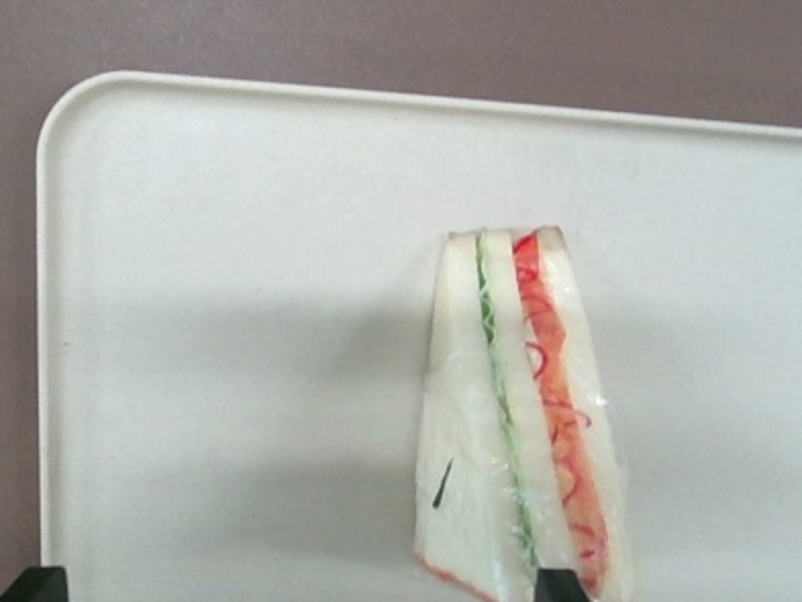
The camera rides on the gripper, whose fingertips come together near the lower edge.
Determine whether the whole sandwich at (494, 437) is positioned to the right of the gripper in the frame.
yes
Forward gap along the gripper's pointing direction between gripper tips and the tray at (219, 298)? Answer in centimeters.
16.1 centimeters
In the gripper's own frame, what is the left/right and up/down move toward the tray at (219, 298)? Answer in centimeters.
left: 4.6 centimeters, up: 3.7 centimeters
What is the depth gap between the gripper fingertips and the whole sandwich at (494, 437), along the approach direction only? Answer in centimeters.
10.1 centimeters
